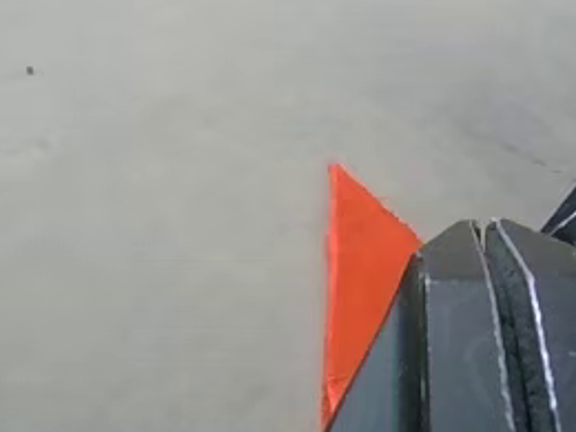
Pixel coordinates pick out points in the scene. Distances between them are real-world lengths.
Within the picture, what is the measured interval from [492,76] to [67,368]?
11.9 cm

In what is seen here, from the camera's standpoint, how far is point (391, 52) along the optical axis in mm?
214

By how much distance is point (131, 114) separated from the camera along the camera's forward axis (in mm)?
198

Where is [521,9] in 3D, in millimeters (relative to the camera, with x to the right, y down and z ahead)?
(62, -55, 226)

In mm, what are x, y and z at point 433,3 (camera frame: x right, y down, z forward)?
(38, -56, 224)

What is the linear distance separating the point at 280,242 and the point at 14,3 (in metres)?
0.090

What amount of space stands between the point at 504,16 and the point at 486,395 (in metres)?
0.177

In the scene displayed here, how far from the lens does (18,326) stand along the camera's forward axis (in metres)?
0.167

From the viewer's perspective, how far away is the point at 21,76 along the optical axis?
20.1cm

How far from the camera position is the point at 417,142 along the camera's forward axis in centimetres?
19.8

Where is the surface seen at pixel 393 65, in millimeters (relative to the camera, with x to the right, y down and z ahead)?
(26, -37, 211)

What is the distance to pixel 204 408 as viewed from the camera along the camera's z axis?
0.161 metres

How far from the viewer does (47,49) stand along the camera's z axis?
0.206 meters

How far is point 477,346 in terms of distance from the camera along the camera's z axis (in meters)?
0.068

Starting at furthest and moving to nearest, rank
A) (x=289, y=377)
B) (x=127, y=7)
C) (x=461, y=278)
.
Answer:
(x=127, y=7)
(x=289, y=377)
(x=461, y=278)

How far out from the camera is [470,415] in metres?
0.063

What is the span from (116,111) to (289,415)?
0.079 m

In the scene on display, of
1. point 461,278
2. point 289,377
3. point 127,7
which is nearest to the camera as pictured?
point 461,278

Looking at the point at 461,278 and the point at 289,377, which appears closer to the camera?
the point at 461,278

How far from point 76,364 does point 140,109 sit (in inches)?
2.40

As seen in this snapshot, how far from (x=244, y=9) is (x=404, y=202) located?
6.7cm

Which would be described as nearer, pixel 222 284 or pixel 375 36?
pixel 222 284
